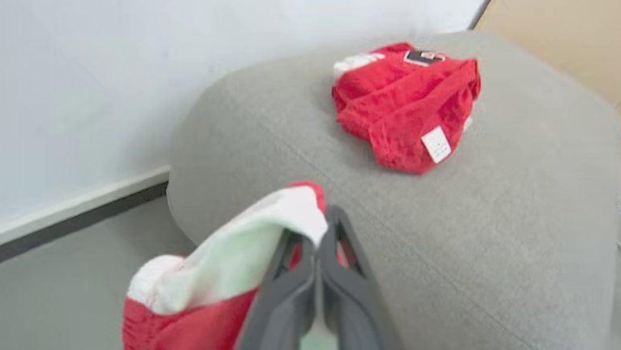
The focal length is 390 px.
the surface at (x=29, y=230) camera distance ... 55 cm
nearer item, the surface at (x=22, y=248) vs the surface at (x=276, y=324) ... the surface at (x=276, y=324)
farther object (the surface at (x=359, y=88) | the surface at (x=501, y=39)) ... the surface at (x=501, y=39)
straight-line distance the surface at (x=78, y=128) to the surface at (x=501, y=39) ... 104 cm
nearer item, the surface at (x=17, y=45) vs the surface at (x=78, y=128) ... the surface at (x=17, y=45)
